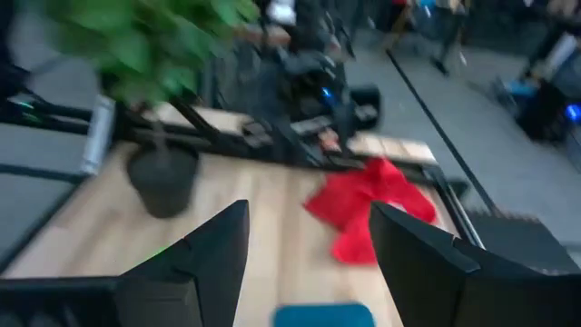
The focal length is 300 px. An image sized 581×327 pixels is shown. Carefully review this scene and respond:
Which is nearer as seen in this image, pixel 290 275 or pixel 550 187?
pixel 290 275

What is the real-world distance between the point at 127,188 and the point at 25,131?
5.879ft

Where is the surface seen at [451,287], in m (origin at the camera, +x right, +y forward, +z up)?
(0.036, 0.064, -0.027)

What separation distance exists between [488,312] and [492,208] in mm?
2390

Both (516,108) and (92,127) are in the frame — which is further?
(516,108)

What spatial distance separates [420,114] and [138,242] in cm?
303.4

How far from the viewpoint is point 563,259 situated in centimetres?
172.9

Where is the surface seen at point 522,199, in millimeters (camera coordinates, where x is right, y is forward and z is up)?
(1707, 2128, -263)

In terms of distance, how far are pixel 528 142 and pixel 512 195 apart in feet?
3.605

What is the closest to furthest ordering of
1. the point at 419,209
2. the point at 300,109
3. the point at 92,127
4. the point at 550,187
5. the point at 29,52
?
1. the point at 300,109
2. the point at 419,209
3. the point at 92,127
4. the point at 550,187
5. the point at 29,52

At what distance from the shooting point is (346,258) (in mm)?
487

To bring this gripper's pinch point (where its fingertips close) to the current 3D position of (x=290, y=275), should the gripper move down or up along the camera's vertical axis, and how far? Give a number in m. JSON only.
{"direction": "down", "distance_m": 0.156}

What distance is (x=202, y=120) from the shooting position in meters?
0.620

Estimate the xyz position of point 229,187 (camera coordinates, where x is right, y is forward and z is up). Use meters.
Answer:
(-0.117, 0.588, -0.048)

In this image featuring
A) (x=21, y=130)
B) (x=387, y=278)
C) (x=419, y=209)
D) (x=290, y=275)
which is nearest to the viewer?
(x=387, y=278)

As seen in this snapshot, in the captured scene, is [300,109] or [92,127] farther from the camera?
[92,127]

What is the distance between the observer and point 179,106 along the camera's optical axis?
58.7cm

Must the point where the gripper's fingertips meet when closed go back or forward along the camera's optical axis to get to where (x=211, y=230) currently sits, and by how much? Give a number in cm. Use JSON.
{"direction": "back", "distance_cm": 3.1}

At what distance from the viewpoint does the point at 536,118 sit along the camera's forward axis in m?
2.874

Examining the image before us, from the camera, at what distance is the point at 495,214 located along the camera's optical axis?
1.960m

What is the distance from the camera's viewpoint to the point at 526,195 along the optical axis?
2164 millimetres

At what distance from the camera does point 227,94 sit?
246.8 centimetres

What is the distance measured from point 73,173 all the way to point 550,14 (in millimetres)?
4482

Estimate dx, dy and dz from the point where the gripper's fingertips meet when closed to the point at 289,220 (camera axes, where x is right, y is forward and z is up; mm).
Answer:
(-9, 437, -87)

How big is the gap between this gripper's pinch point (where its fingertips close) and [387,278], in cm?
3.2

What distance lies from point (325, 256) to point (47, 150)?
186.6cm

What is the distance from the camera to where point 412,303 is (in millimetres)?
80
